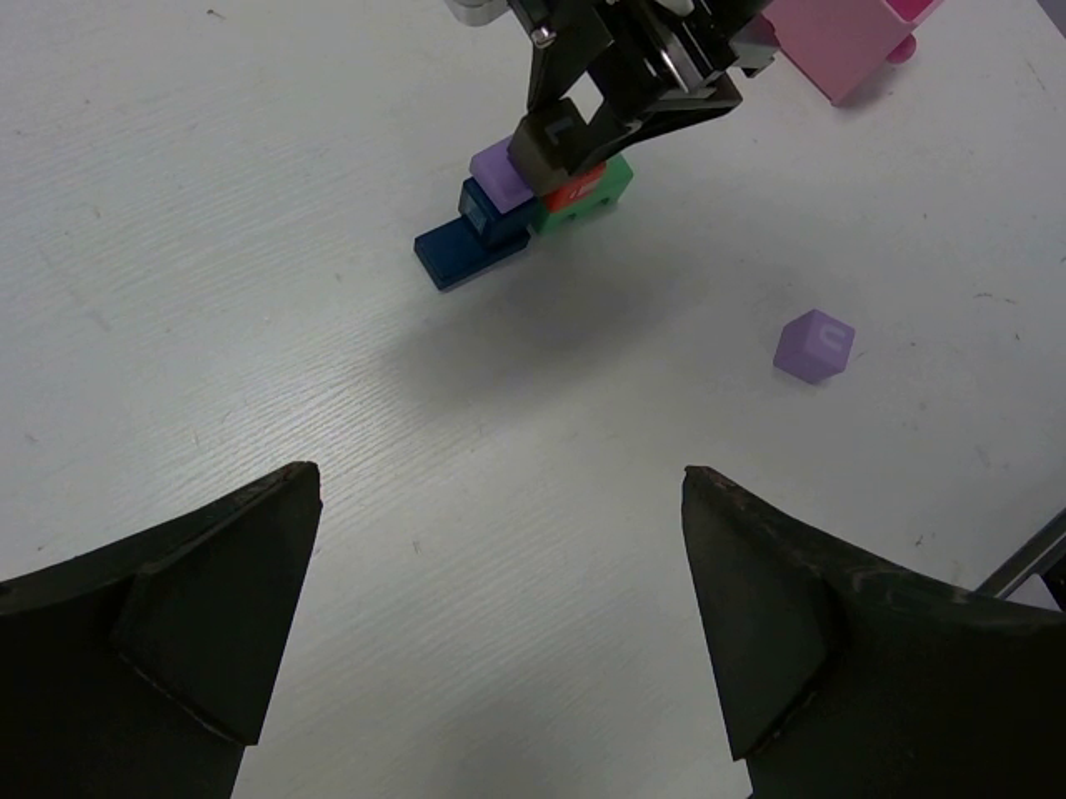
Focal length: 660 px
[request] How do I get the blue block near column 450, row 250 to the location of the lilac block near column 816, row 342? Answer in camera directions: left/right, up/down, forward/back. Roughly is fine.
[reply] right: 8 in, then down: 2 in, then forward: 1 in
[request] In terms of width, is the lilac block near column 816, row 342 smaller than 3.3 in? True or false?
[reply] true
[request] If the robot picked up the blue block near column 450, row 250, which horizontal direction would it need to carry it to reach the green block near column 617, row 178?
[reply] right
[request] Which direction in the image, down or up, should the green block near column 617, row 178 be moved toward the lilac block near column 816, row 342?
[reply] down
